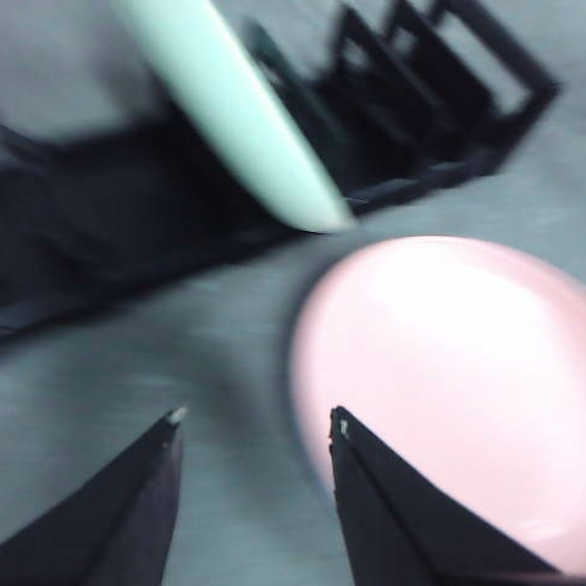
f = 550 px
- how far in front of the tool tip is the pink plate at pixel (491, 371), along the approach
Tell me briefly.
- Roughly 0.178 m ahead of the tips.
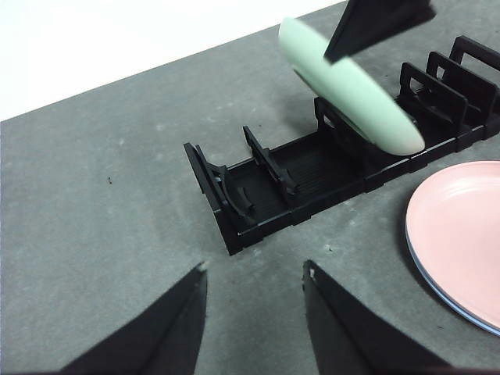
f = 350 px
- how far in front of the tool tip is the pink plate at pixel (454, 208), along the approach
Tell me briefly.
- Roughly 0.247 m ahead of the tips.
